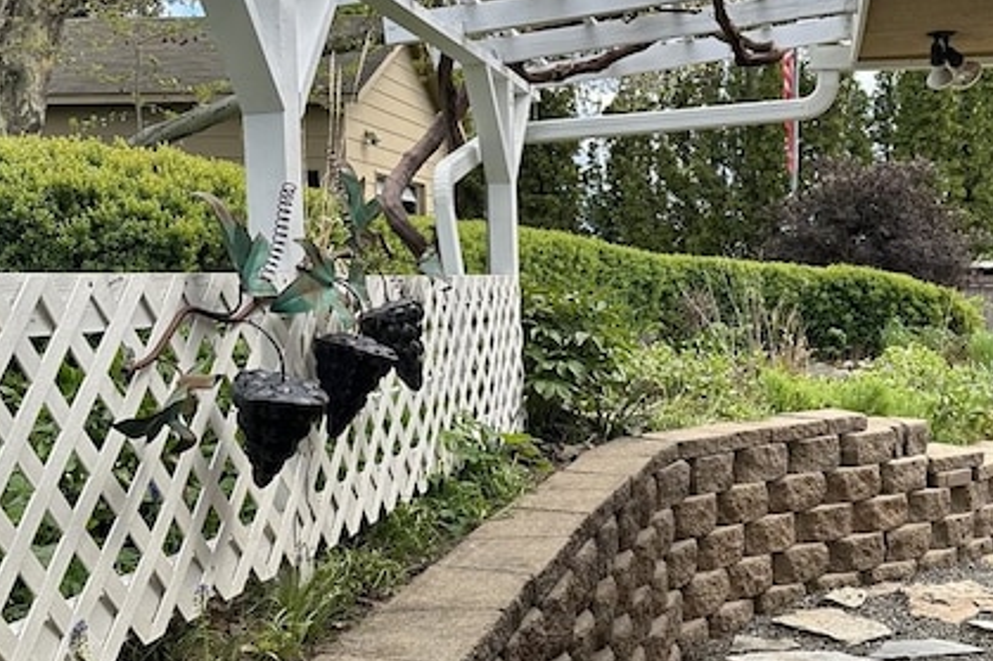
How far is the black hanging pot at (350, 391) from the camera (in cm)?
283.8
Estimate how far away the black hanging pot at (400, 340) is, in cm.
323.0
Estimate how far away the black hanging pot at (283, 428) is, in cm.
245.7
